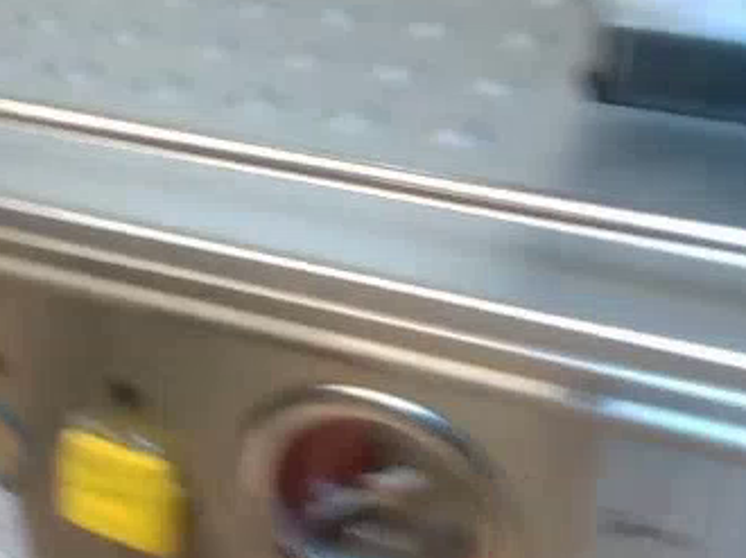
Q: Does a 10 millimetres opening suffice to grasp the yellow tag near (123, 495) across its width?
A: nope
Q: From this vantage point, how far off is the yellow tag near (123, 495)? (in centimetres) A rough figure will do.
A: 24 centimetres
